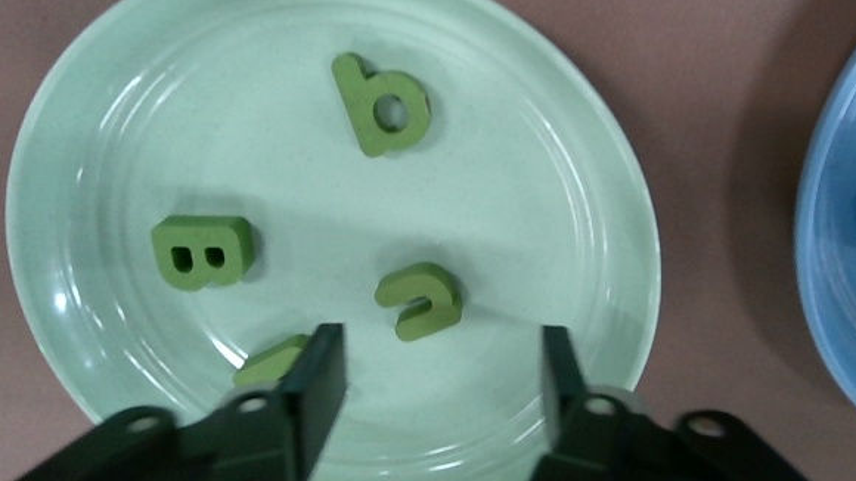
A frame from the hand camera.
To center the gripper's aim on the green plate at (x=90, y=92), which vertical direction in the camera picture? Direction: up.
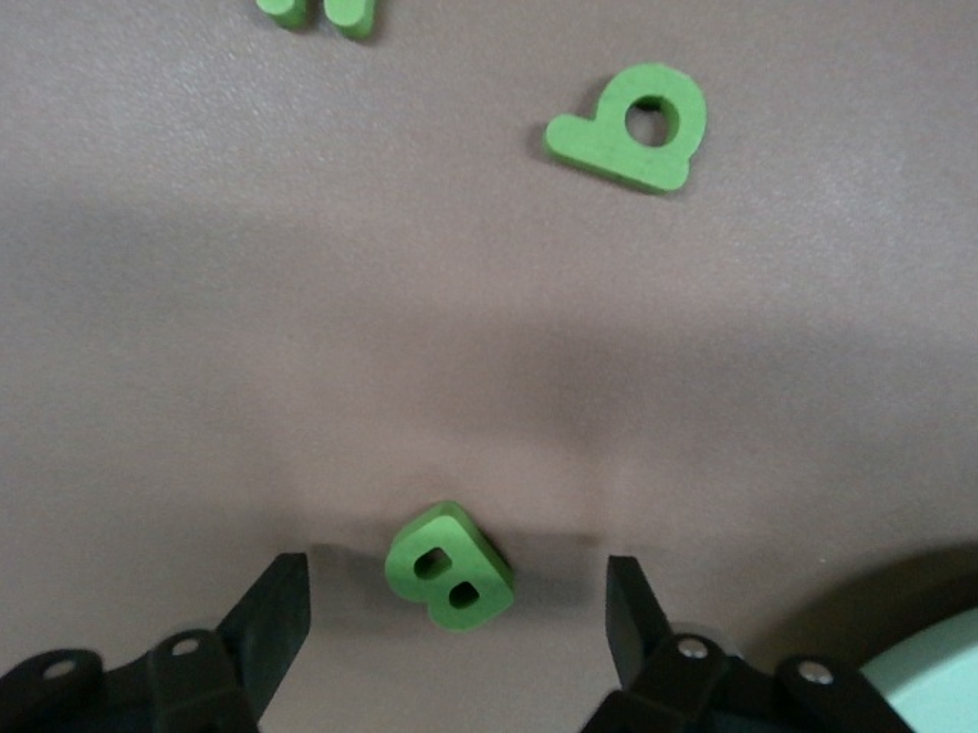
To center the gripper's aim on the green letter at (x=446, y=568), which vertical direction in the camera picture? Direction: up.
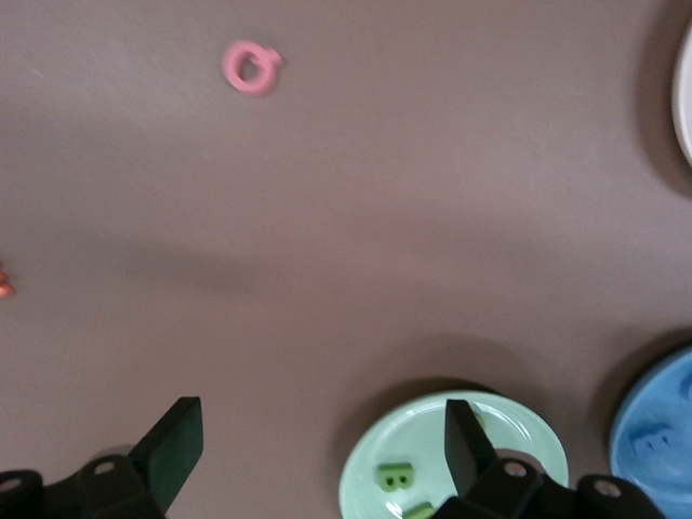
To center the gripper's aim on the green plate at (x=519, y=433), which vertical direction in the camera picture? Direction: down.
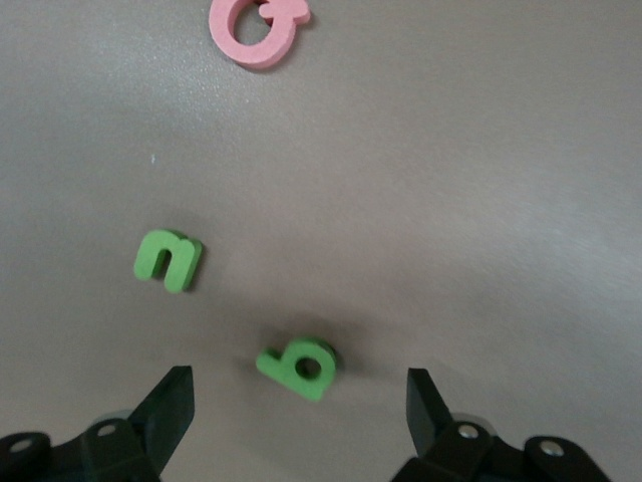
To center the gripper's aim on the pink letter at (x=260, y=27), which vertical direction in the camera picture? Direction: up.
